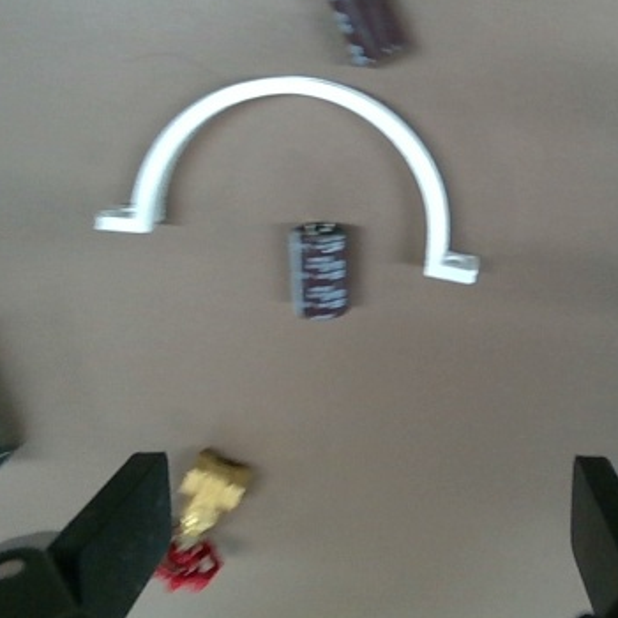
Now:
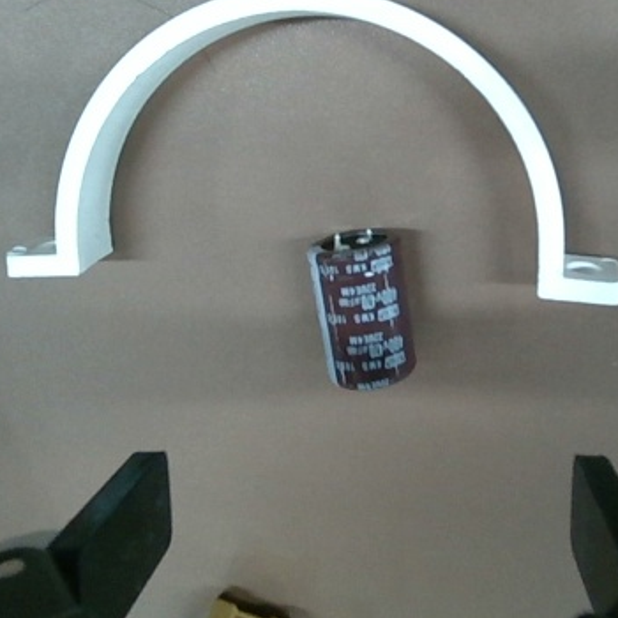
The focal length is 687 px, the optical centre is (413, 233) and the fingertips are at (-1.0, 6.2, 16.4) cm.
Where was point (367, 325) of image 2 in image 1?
[322, 281]
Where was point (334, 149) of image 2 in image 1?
[313, 172]
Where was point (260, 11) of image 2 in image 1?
[280, 91]
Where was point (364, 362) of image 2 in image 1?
[317, 303]
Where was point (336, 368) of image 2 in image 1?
[298, 306]
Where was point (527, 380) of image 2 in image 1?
[415, 324]
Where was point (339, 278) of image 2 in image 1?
[308, 251]
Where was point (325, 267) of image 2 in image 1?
[300, 244]
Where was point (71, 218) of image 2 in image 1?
[147, 195]
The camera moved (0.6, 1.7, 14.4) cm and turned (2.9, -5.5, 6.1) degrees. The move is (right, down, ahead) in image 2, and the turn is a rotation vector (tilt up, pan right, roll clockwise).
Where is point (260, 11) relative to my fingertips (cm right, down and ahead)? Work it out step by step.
Same point in image 1: (280, 91)
Lens distortion: small
Without the rotation = (280, 91) rotated by (-2.9, 5.5, -6.1) degrees = (336, 140)
Parallax in y = 140 - 11 = 129 px
Pixels from centre = 140 - 233 = -93 px
Depth = (focal length * move down - pixels from centre * move ahead) / parallax = (687 * 1.7 - (-93) * 14.4) / 129 = (1167.9 - (-1339.2)) / 129 = 2507.1 / 129 = 19.4 cm
Right of the camera = (x - centre x) * depth / focal length = (260 - 413) * 19.4 / 687 = -4.3 cm
Down from the camera = (y - centre y) * depth / focal length = (11 - 233) * 19.4 / 687 = -6.3 cm
Offset = (right, down, depth) - fingertips = (-4.3, -6.3, 19.4) - (-1.0, 6.2, 16.4) = (-3.3, -12.5, 3.0) cm
Between the fingers? no
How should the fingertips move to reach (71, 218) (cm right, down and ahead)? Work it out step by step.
Same point in image 1: (147, 195)
Lens distortion: small
Without the rotation = (147, 195) rotated by (-2.9, 5.5, -6.1) degrees = (220, 255)
Parallax in x = 220 - 71 = 149 px
Pixels from centre = 220 - 413 = -193 px
Depth = (focal length * move right - pixels from centre * move ahead) / parallax = (687 * 0.6 - (-193) * 14.4) / 149 = (412.2 - (-2779.2)) / 149 = 3191.4 / 149 = 21.4 cm
Right of the camera = (x - centre x) * depth / focal length = (71 - 413) * 21.4 / 687 = -10.7 cm
Down from the camera = (y - centre y) * depth / focal length = (218 - 233) * 21.4 / 687 = -0.5 cm
Offset = (right, down, depth) - fingertips = (-10.7, -0.5, 21.4) - (-1.0, 6.2, 16.4) = (-9.7, -6.7, 5.0) cm
Between the fingers? no
